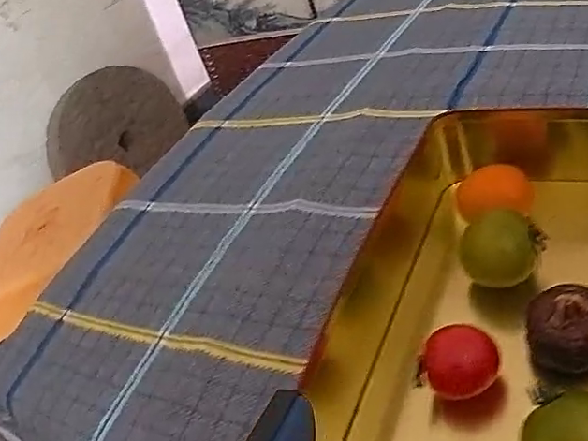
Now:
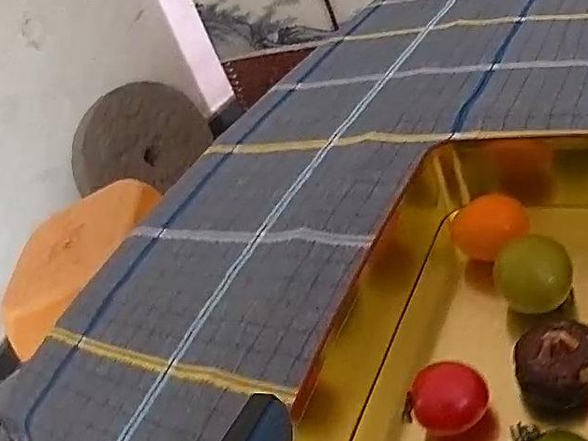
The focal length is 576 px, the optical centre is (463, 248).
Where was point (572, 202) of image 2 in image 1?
[572, 176]
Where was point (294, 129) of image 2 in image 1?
[284, 105]
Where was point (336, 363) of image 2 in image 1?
[342, 332]
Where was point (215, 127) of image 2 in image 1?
[191, 113]
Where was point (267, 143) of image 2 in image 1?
[256, 119]
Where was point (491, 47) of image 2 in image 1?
[482, 29]
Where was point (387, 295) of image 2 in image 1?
[390, 264]
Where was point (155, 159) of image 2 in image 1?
[130, 144]
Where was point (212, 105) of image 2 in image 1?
[187, 91]
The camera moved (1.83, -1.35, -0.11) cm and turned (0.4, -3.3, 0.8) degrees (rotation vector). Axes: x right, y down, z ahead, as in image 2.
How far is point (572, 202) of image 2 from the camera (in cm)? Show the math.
Same point in image 1: (572, 176)
Lens distortion: small
Corrected for the turn = (572, 176) rotated by (-0.4, 3.3, -0.8) degrees = (606, 177)
Disparity in x = 606 - 572 = 34 px
Pixels from centre = 606 - 463 = 143 px
Depth = (focal length * move right - pixels from centre * move ahead) / disparity = (576 * 1.83 - 143 * (-0.11)) / 34 = (1054.08 - (-15.73)) / 34 = 1069.81 / 34 = 31.5 cm
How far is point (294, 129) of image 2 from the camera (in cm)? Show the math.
Same point in image 1: (284, 105)
Lens distortion: too large to triangulate
Estimated depth ≈ 47.1 cm
